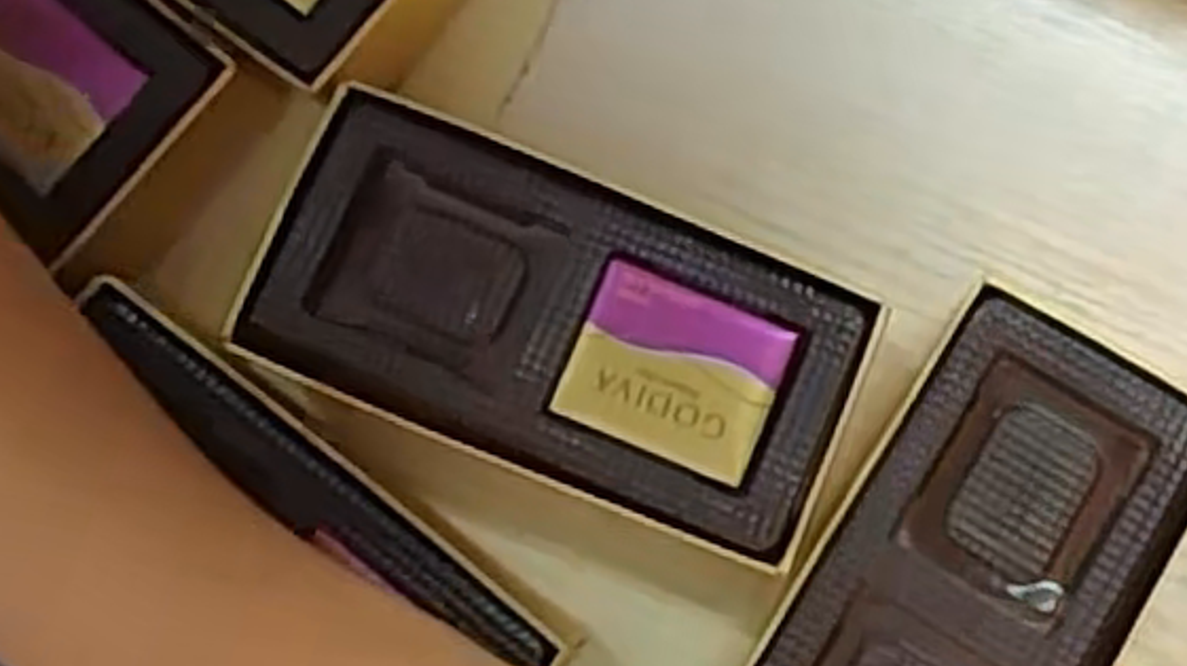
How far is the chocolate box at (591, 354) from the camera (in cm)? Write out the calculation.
Opposite edges: (279, 213), (833, 442)
Physical size ≈ 12.0 cm
Size in the image = √((833 − 279)² + (442 − 213)²) = 599 px
Focal length ≈ 1450 px
Depth = focal length × physical size ÷ size in the image = 1450 × 12.0 ÷ 599 = 29.0 cm
